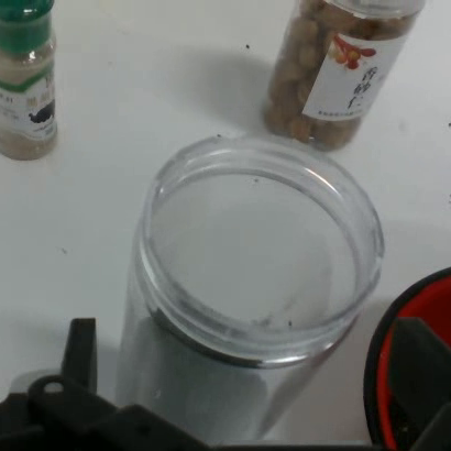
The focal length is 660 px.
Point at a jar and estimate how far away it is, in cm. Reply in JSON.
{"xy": [264, 235], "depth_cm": 17.3}
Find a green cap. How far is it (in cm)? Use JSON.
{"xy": [17, 31], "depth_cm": 31.9}
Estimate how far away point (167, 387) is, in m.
0.201
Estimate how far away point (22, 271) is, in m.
0.355
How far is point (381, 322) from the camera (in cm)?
29.1
